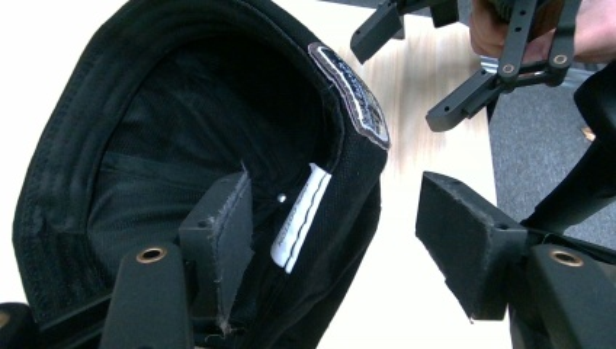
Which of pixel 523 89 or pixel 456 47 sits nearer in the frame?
pixel 456 47

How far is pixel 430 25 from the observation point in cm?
30.9

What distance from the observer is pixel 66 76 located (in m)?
0.264

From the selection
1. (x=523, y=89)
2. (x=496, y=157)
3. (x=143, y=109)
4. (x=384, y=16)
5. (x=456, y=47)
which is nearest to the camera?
(x=143, y=109)

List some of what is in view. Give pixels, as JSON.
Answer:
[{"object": "white tag", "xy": [300, 218]}, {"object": "cap", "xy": [167, 124]}]

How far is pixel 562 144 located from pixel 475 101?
118.5 centimetres

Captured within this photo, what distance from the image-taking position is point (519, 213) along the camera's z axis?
957 millimetres

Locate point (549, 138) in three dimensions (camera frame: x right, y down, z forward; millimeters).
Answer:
(831, -123, 1075)

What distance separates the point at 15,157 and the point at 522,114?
1337 mm

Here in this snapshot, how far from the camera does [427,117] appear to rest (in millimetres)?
181

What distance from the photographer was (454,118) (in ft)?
0.592

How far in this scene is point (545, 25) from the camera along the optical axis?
180 mm

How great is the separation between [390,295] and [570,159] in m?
1.198

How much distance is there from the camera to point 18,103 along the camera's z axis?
0.249m

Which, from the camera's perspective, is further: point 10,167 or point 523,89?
point 523,89

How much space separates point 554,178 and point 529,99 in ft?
1.042

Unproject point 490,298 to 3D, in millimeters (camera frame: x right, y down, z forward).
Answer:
(41, 28, 70)

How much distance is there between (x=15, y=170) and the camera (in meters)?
0.223
